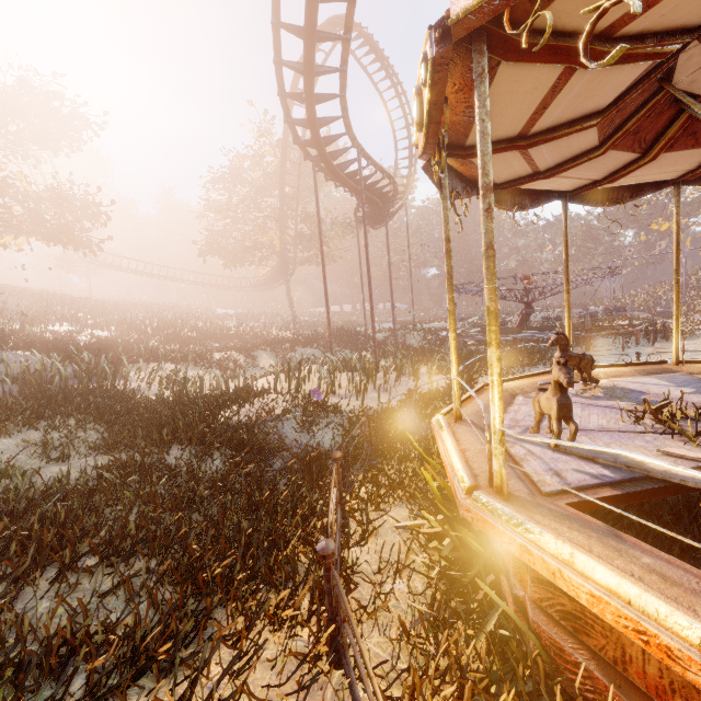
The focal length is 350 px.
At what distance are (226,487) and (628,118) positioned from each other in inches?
303

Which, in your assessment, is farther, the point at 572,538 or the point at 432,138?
the point at 432,138

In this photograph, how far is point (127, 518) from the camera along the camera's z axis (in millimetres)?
4586

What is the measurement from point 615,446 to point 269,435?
6.46 m

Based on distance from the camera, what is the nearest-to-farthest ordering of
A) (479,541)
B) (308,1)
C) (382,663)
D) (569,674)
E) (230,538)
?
(569,674) < (382,663) < (479,541) < (230,538) < (308,1)

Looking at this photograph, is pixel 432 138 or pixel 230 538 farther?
pixel 230 538

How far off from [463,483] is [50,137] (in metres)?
30.1

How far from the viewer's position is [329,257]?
4044cm

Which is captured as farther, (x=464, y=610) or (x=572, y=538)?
(x=464, y=610)

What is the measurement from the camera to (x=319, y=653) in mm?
2891

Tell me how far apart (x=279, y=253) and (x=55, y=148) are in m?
16.8

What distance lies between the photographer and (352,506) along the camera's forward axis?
6.12m

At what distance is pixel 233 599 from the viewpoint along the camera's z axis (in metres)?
3.49

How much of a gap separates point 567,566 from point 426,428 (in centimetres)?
692

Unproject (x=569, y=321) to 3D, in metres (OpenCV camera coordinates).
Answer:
(4.26, -0.57, 6.84)

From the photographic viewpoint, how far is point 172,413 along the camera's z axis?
880 cm

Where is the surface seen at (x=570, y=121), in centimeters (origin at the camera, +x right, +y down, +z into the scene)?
(236, -246, 376)

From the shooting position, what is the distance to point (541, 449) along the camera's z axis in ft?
12.4

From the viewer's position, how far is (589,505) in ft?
9.45

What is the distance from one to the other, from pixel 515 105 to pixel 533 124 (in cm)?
48

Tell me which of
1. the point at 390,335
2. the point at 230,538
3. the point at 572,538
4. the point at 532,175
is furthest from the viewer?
the point at 390,335

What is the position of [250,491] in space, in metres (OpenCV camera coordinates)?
(-1.67, 2.34, 5.83)

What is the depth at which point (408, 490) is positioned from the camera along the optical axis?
6.53 meters
